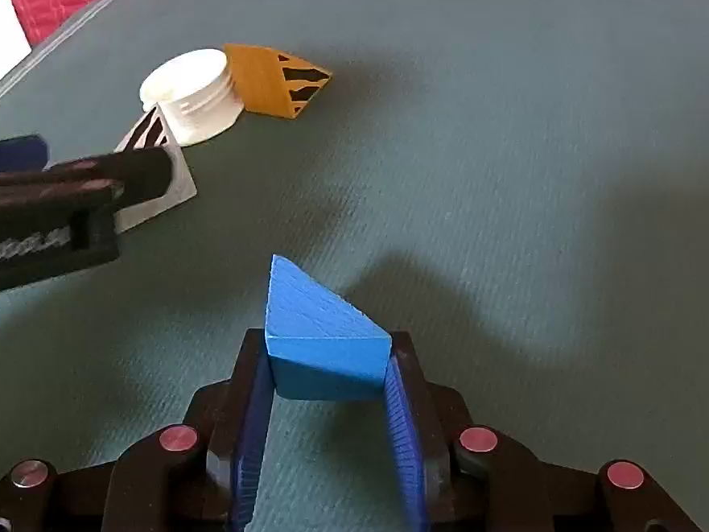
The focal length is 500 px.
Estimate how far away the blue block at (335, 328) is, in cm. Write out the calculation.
Actual size ≈ 2.6 cm
Endpoints: (266, 326), (385, 331)
Apparent size = √((385 − 266)² + (331 − 326)²) = 119 px
Distance = focal length × actual size / apparent size = 500 × 2.6 / 119 = 10.9 cm
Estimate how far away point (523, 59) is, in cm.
23.6
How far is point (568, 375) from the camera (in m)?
0.12
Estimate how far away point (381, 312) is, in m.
0.15
